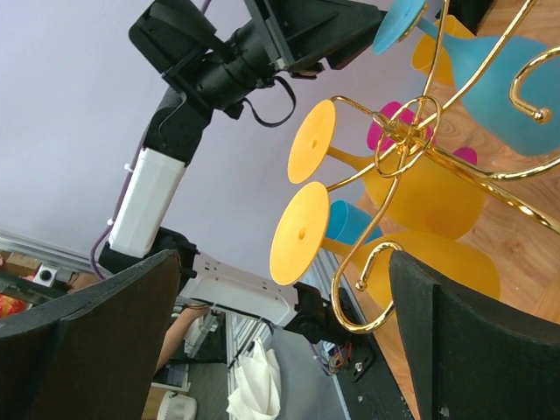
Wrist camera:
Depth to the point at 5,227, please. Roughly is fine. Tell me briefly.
The point at 5,227 sits about 34 inches away.
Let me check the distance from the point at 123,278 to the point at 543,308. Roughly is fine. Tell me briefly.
Estimated: 18 inches.
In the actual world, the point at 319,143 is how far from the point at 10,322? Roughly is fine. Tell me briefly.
It comes to 10 inches.
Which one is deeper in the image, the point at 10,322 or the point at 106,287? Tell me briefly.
That would be the point at 106,287.
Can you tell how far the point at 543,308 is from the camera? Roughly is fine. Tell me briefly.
Estimated at 16 inches.
